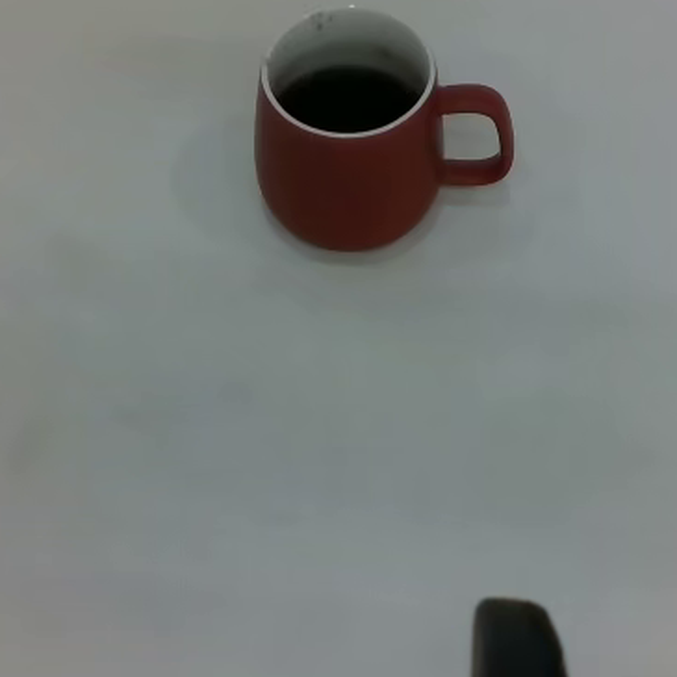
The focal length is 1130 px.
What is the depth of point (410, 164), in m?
0.534
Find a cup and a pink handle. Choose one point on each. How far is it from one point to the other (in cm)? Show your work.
Cup: at (345, 190), depth ≈ 52.9 cm
Pink handle: at (457, 99), depth ≈ 53.9 cm
Difference in the image plane ≈ 6.9 cm
Depth difference = 53.9 - 52.9 = 1.0 cm
Total distance = sqrt(difference in the image plane^2 + depth difference^2) = sqrt(6.9^2 + 1.0^2) = 7.0 cm
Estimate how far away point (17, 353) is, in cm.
54.5
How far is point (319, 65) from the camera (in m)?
0.550
